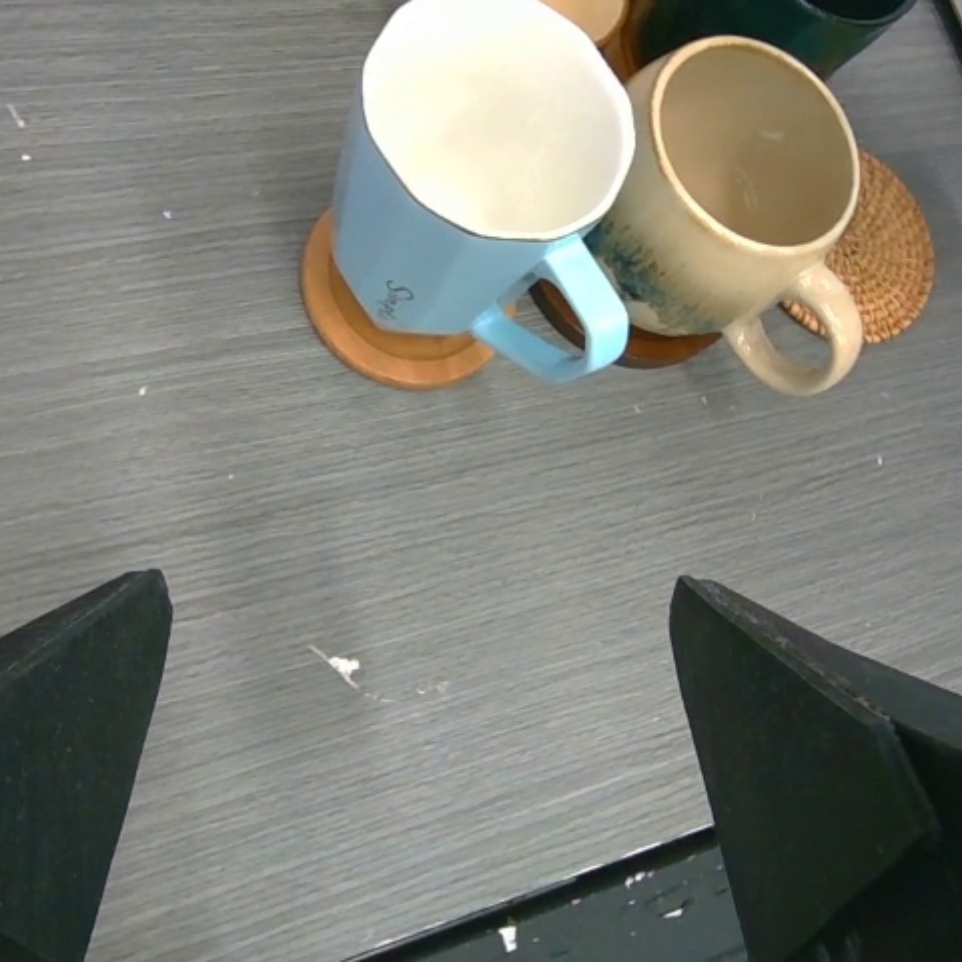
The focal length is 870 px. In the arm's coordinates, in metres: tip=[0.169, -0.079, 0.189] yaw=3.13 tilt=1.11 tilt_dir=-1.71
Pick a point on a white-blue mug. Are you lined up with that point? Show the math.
White-blue mug: at (488, 135)
Going straight down, the gripper lands at: (297, 636)
Gap right in the image ≈ 0.036 m
Gap up in the image ≈ 0.136 m
Image right, in the arm's axes = (cos(yaw), sin(yaw)) = (cos(3.13), sin(3.13)) = (-1.000, 0.012)
Image up, in the arm's axes = (-sin(yaw), cos(yaw)) = (-0.012, -1.000)
Move = gap right · image right + gap up · image up = 0.036 · (-1.000, 0.012) + 0.136 · (-0.012, -1.000) = (-0.038, -0.136) m
Goal = tip + move = (0.169, -0.079) + (-0.038, -0.136) = (0.131, -0.215) m
Length of the move = √((-0.038)² + (-0.136)²) = 0.141 m
Lined up (within 0.02 m)? 0.141 ≥ 0.02, so no
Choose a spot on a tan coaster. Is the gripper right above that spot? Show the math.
Tan coaster: at (884, 251)
Going straight down, the gripper lands at: (297, 636)
Gap right in the image ≈ 0.281 m
Gap up in the image ≈ 0.190 m
Image right, in the arm's axes = (cos(yaw), sin(yaw)) = (cos(3.13), sin(3.13)) = (-1.000, 0.012)
Image up, in the arm's axes = (-sin(yaw), cos(yaw)) = (-0.012, -1.000)
Move = gap right · image right + gap up · image up = 0.281 · (-1.000, 0.012) + 0.190 · (-0.012, -1.000) = (-0.283, -0.187) m
Goal = tip + move = (0.169, -0.079) + (-0.283, -0.187) = (-0.114, -0.266) m
Length of the move = √((-0.283)² + (-0.187)²) = 0.339 m
Lined up (within 0.02 m)? 0.339 ≥ 0.02, so no
